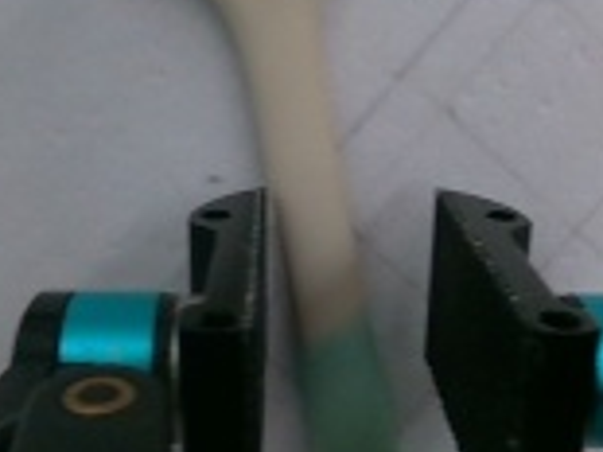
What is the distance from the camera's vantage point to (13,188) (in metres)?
0.107

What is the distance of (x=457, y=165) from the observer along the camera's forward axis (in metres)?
0.110

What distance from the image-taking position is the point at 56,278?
10.8 cm

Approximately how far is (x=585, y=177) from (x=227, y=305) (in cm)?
5.9

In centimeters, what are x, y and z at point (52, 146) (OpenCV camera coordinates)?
(-3.2, -1.0, 10.7)

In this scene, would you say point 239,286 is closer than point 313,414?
Yes

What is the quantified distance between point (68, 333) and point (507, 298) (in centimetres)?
3.9

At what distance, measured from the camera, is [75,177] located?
107mm

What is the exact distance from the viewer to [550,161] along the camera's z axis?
0.362 feet

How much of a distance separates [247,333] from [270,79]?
0.043m

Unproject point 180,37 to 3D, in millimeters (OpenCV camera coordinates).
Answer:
(-15, -24, 106)

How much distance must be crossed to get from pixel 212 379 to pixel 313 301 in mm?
38

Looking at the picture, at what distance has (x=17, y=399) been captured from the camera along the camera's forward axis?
0.072m

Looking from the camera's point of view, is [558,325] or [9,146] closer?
[558,325]

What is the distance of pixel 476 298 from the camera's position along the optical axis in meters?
0.081

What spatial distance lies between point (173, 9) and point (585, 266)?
2.47 inches

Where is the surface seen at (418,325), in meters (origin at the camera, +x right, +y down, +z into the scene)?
(0.015, 0.013, 0.112)

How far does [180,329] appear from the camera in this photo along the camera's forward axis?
0.232 ft

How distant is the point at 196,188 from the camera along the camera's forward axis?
10.8 cm

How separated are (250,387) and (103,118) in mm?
48

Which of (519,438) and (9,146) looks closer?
(519,438)
